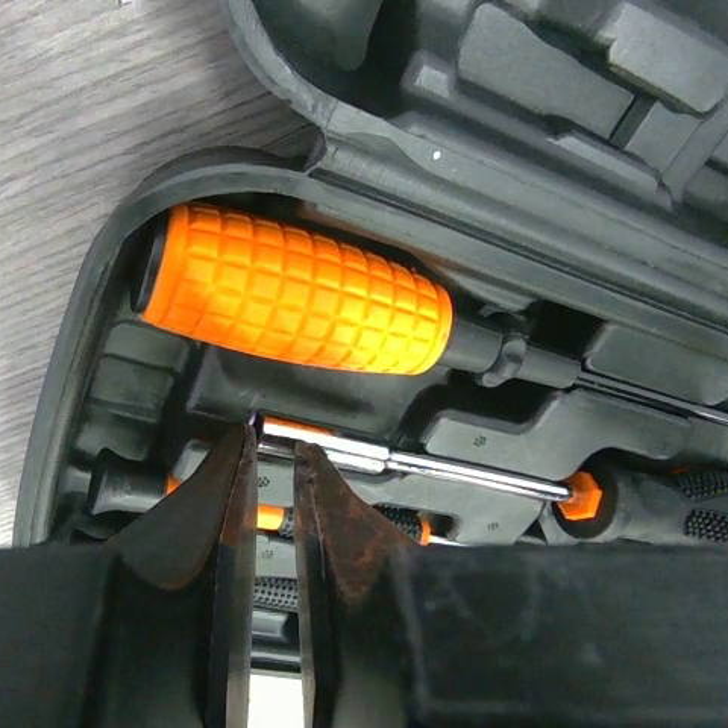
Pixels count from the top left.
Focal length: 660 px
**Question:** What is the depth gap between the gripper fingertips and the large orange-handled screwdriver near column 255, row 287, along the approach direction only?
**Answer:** 0.5cm

